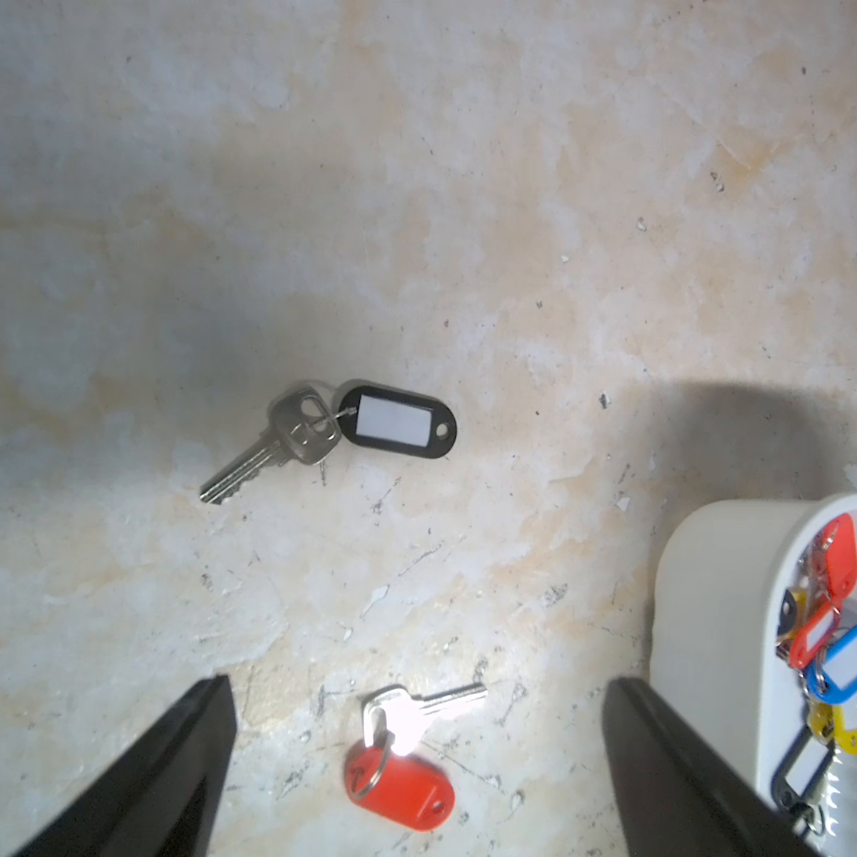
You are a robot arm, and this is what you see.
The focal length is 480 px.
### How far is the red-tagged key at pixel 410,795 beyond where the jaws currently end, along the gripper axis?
About 1.8in along the axis.

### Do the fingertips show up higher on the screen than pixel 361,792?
Yes.

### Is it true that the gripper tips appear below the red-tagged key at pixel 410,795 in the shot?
No.

